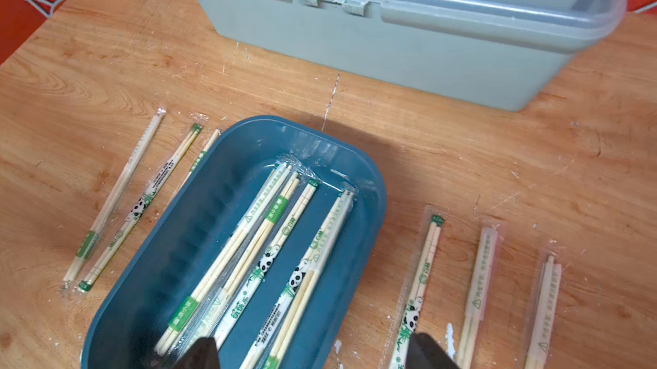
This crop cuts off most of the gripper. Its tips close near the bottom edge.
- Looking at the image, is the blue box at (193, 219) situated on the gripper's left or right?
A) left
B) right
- A
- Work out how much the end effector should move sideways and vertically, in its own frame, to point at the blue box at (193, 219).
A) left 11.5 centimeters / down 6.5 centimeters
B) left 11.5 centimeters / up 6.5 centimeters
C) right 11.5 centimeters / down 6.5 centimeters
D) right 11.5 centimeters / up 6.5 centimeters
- A
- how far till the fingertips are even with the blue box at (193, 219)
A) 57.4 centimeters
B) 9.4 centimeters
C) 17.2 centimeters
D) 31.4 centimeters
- C
